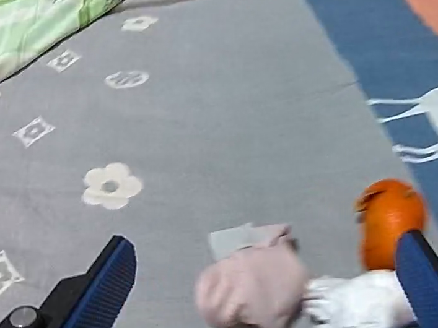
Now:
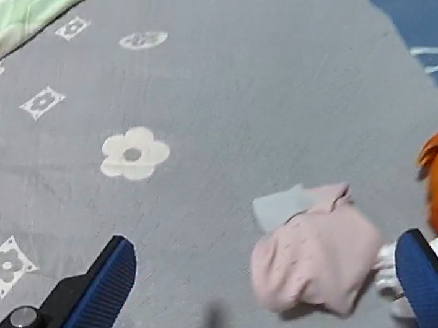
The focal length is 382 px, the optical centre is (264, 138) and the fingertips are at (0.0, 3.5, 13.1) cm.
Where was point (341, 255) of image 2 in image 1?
[270, 286]
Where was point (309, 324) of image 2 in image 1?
out of view
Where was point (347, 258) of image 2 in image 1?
[276, 289]
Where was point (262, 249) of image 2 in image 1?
[206, 276]
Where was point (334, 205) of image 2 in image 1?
[274, 242]
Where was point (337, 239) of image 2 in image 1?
[268, 272]
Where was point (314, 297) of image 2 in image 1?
[247, 318]
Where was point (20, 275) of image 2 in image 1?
[9, 284]
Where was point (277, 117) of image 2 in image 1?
[238, 160]
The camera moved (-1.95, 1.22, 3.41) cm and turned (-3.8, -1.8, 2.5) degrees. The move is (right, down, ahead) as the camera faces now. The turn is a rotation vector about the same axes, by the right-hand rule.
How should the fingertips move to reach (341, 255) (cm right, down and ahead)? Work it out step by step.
Same point in image 1: (270, 286)
Lens distortion: small
Without the rotation = (270, 286) rotated by (3.8, 1.8, -2.5) degrees = (288, 257)
Disparity in x = 288 − 341 = -53 px
Pixels from centre = 288 − 264 = 24 px
Depth = (focal length × move right − pixels from centre × move ahead) / disparity = (382 × (-1.95) − 24 × 3.41) / (-53) = (-744.9 − 81.84) / (-53) = -826.74 / (-53) = 15.6 cm
Right of the camera ≈ 3.3 cm
Down from the camera ≈ 5.0 cm
Offset = (right, down, depth) − fingertips = (3.3, 5.0, 15.6) − (0.0, 3.5, 13.1) = (3.3, 1.5, 2.5) cm
Between the fingers? no
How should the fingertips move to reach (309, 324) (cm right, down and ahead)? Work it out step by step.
Same point in image 1: out of view, so can't triangulate
Depth by eye ≈ 16.1 cm
Right of the camera ≈ 2.1 cm
Down from the camera ≈ 8.6 cm
Offset = (right, down, depth) − fingertips = (2.1, 8.6, 16.1) − (0.0, 3.5, 13.1) = (2.1, 5.1, 3.0) cm
Between the fingers? no
